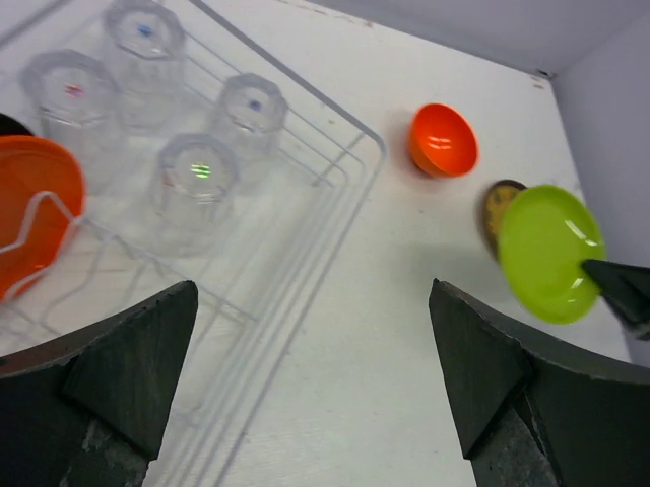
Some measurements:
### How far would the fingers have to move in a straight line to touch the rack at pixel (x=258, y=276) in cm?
29.9 cm

